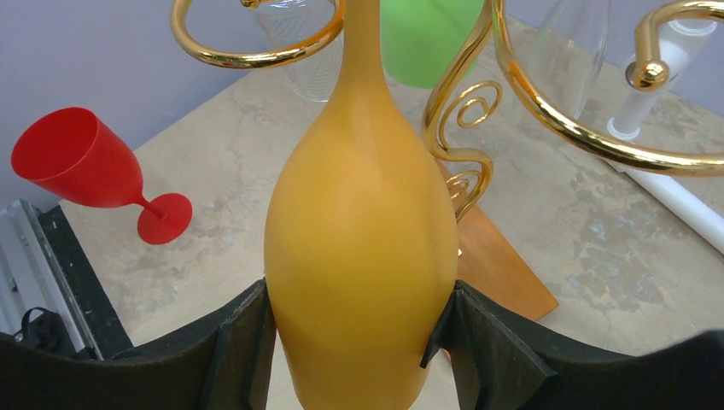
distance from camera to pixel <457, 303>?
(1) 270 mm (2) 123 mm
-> 2
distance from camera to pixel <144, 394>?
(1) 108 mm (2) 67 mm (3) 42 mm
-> 2
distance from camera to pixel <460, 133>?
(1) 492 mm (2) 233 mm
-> 1
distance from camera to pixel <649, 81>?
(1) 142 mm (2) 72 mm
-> 2
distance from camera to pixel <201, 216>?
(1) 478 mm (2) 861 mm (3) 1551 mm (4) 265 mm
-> 1
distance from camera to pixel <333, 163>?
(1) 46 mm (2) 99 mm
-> 2
